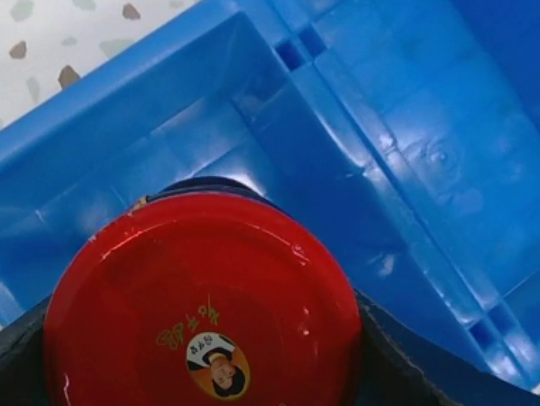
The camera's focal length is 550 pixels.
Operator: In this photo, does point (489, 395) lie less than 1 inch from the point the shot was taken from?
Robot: no
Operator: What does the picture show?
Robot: A round red lid with a small portrait on it is seen from above, over a blue plastic bin on a speckled surface.
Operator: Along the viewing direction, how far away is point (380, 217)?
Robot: Looks like 8.9 inches.
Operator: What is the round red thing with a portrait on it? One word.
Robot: Lid
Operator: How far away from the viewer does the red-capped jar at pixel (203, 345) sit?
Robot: Around 4.3 inches.
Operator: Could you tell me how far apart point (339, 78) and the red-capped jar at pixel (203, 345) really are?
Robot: I get 5.5 inches.
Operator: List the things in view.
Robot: A red-lidded jar, a blue plastic bin and a speckled white surface are in view.
